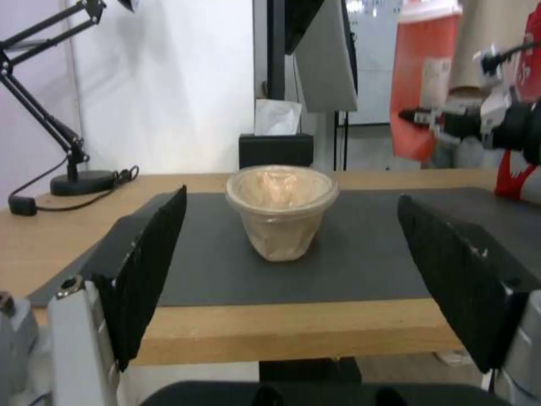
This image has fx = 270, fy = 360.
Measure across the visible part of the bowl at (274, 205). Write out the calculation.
Real span ≈ 14.0 cm
Edge pixels: (228, 179), (317, 229)
Apparent span = √((317 − 228)² + (229 − 179)²) = 102 px
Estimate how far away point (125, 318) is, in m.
0.08
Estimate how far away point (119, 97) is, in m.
0.87
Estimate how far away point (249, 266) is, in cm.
35.1
